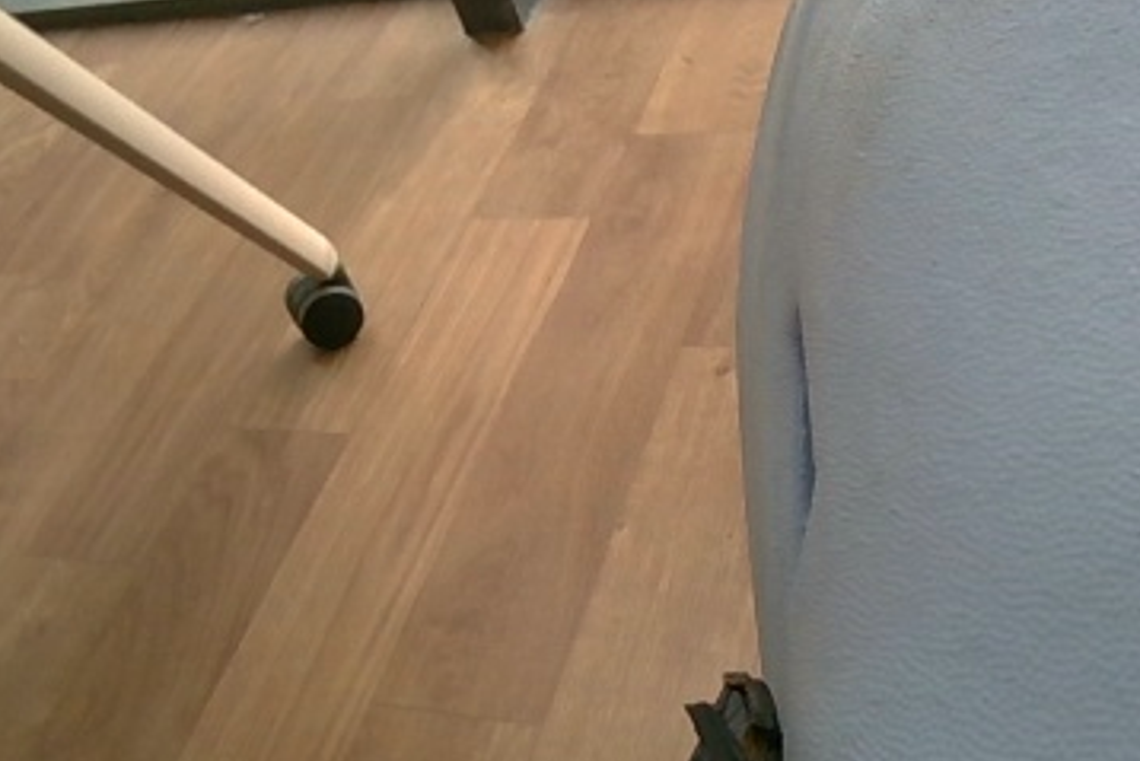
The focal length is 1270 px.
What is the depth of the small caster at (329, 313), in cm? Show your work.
Actual size ≈ 5.8 cm
Endpoints: (310, 275), (346, 346)
Size in the image = √((346 - 310)² + (346 - 275)²) = 80 px
Distance = focal length × actual size / size in the image = 1270 × 5.8 / 80 = 92.1 cm
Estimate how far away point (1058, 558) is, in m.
0.065
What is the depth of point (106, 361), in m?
1.032
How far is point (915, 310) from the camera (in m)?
0.075
